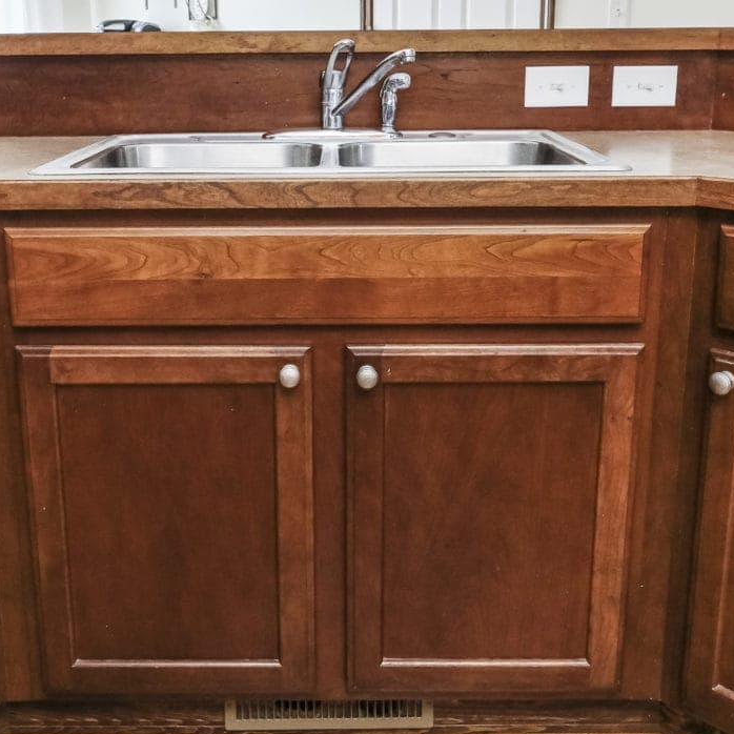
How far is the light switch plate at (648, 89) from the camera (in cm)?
169.5
